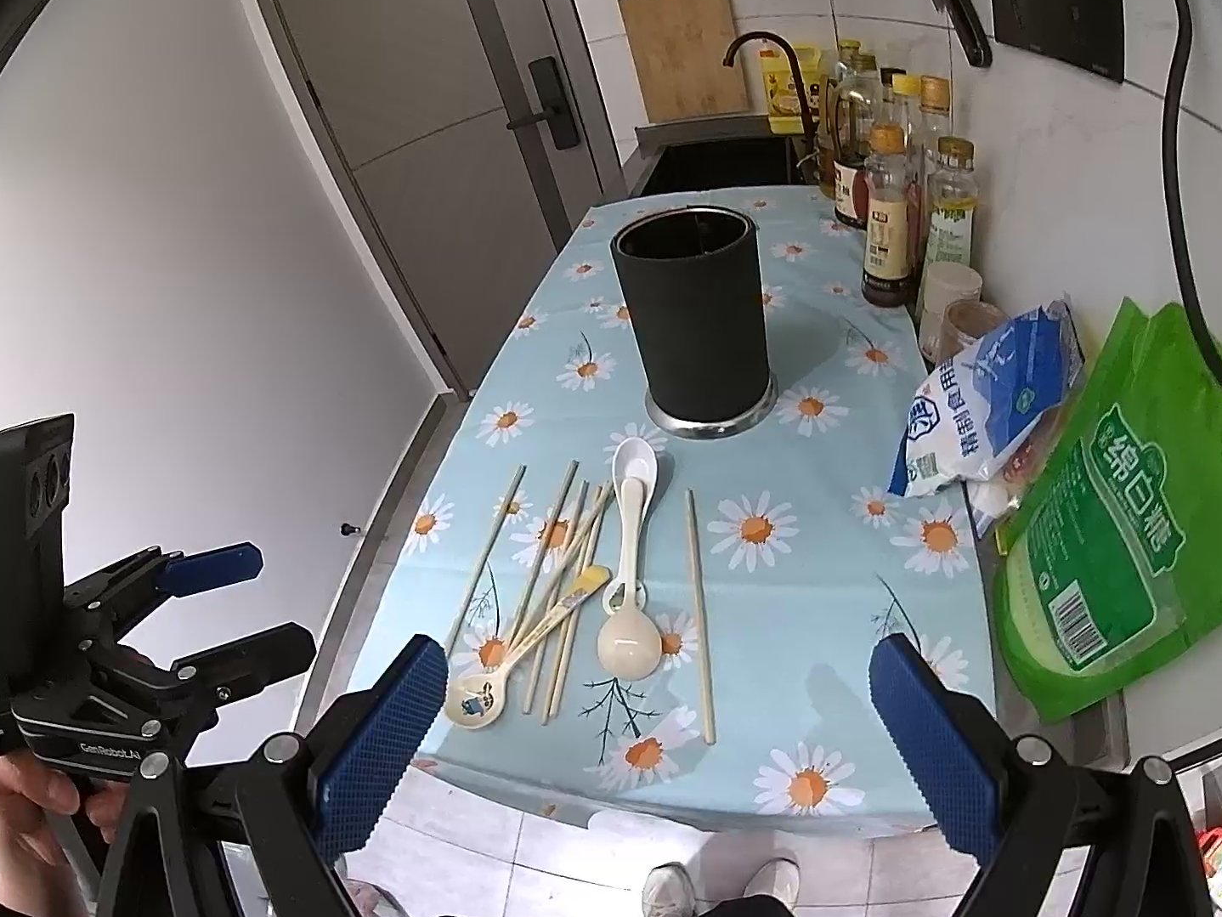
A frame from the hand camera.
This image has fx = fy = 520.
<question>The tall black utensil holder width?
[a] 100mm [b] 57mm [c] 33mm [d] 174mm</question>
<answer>a</answer>
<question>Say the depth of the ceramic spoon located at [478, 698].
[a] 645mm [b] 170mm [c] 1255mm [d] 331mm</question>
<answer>d</answer>
